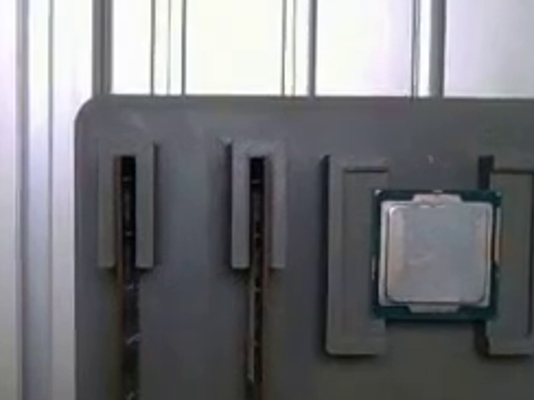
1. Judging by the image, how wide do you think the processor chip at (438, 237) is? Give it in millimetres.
34 mm.
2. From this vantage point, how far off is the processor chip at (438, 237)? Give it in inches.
9.6 in.
